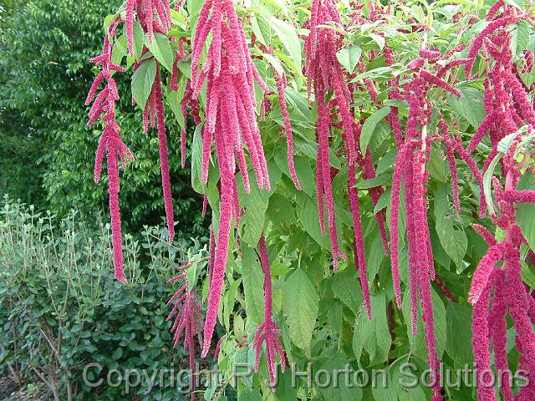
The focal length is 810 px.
The actual length of the pink drooping flower tassel at <110, 141> is close to 0.44 meters.
The depth of the pink drooping flower tassel at <110, 141> is 1.38 meters.
